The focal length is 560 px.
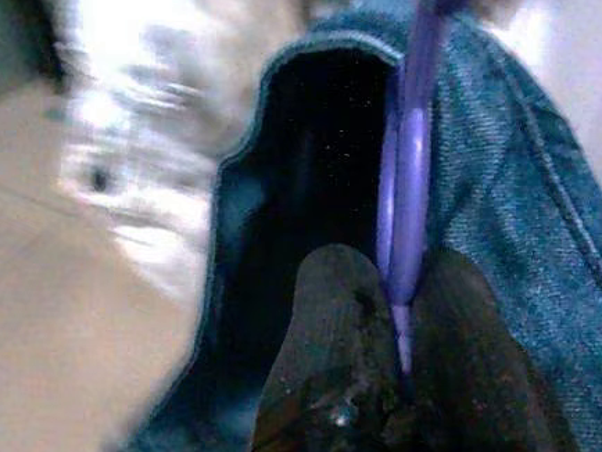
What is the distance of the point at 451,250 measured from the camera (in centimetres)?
9.8

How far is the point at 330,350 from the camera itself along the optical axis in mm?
65

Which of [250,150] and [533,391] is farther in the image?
[250,150]

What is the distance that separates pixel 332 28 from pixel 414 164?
0.03 metres

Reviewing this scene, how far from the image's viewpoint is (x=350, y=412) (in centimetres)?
5.9

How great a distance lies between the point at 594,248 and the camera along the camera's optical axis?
0.10 m

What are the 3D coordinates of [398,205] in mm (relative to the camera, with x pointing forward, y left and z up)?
(87, -15, 3)

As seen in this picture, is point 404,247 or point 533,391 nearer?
point 533,391

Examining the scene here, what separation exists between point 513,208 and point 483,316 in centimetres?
3.8

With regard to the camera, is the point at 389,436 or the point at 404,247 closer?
the point at 389,436

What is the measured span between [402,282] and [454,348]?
20 mm

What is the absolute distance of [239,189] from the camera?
125 millimetres

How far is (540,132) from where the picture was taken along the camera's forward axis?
10.7 cm

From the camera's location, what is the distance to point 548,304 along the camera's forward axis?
0.326ft

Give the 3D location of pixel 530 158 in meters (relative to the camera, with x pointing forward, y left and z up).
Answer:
(0.106, -0.045, 0.013)

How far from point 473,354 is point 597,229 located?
2.16 inches

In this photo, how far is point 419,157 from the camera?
0.09 metres
